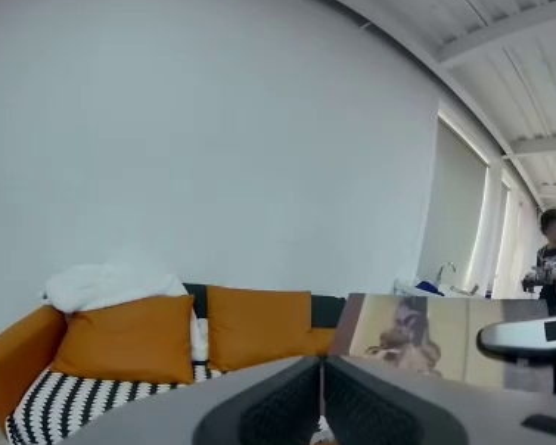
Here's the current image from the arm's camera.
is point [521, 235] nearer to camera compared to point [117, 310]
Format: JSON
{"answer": false}
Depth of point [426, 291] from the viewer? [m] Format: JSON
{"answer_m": 1.29}
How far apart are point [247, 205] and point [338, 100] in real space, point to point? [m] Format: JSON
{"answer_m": 0.92}
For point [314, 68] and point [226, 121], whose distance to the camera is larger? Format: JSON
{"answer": "point [314, 68]"}
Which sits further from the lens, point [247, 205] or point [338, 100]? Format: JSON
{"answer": "point [338, 100]"}
